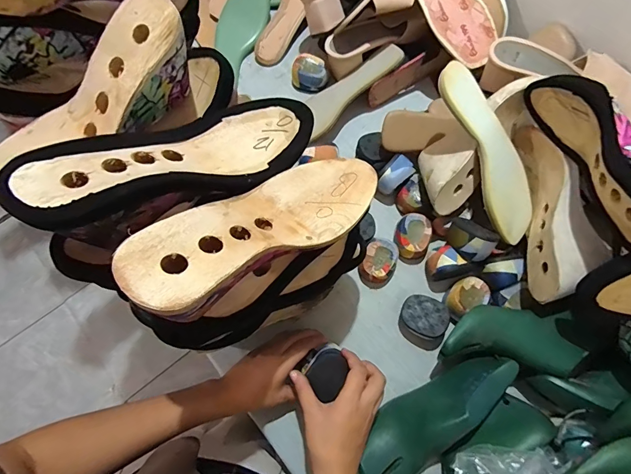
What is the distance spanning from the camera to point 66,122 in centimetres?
36.4

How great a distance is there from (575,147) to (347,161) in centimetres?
29.4

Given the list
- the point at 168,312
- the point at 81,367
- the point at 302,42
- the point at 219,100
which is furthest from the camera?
the point at 81,367

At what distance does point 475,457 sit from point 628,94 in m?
0.488

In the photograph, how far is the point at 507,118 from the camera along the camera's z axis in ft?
1.681

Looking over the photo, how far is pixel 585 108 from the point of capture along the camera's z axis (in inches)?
16.83

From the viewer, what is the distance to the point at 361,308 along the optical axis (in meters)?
0.538

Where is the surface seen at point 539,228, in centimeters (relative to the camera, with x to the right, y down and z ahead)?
(29.1, -1.1, 49.4)

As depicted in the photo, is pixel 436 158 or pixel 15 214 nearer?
pixel 15 214

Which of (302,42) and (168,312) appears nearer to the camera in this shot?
(168,312)

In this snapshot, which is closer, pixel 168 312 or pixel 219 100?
pixel 168 312

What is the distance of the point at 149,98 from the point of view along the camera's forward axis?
1.133ft

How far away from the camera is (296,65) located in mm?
623

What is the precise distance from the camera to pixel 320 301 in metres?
0.518

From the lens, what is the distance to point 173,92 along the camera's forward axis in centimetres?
36.7

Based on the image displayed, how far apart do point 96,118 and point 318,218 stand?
0.227m

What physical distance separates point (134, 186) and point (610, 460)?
19.09 inches

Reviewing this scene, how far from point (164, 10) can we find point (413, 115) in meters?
0.344

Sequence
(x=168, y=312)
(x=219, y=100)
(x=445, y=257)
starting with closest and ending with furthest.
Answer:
(x=168, y=312)
(x=219, y=100)
(x=445, y=257)

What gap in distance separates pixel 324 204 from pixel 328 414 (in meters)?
0.223

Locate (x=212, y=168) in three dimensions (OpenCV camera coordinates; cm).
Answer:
(-9.1, -6.1, 33.5)

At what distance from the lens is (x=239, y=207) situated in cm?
30.3

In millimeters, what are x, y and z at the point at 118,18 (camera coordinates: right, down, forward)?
(-167, -185, 320)
